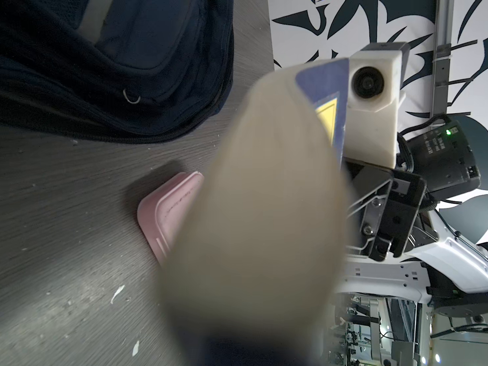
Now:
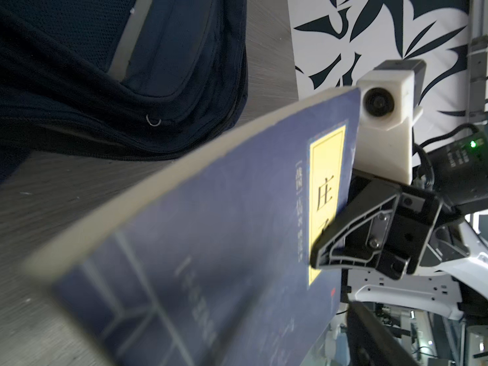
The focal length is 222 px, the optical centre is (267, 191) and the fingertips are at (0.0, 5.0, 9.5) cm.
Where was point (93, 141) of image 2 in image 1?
[58, 116]
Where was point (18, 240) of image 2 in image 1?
out of view
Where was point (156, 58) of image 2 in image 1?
[136, 22]
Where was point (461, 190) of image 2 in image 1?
[436, 176]
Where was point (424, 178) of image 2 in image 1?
[405, 165]
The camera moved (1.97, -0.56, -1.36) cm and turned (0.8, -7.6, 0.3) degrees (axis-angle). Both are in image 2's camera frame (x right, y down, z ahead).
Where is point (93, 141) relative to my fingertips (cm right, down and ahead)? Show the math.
In image 1: (58, 116)
Lens distortion: small
Without the rotation = (58, 116) rotated by (-0.8, 7.6, -0.3) degrees = (108, 128)
Shift in x = 108 − 93 = 15 px
Pixels from centre = 108 − 267 = -159 px
Depth = (focal length × move right − pixels from centre × move ahead) / shift = (222 × 1.97 − (-159) × (-1.36)) / 15 = (437.34 − 216.24) / 15 = 221.1 / 15 = 14.7 cm
Right of the camera ≈ -11.6 cm
Down from the camera ≈ -3.1 cm
Offset = (right, down, depth) − fingertips = (-11.6, -3.1, 14.7) − (0.0, 5.0, 9.5) = (-11.6, -8.1, 5.2) cm
Would closing now pinch that exact spot? no
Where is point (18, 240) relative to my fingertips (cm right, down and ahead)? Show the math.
In image 1: out of view, so can't triangulate
Depth ≈ 15.0 cm
Right of the camera ≈ -16.9 cm
Down from the camera ≈ 3.1 cm
Offset = (right, down, depth) − fingertips = (-16.9, 3.1, 15.0) − (0.0, 5.0, 9.5) = (-16.9, -1.9, 5.5) cm
Would closing now pinch that exact spot? no
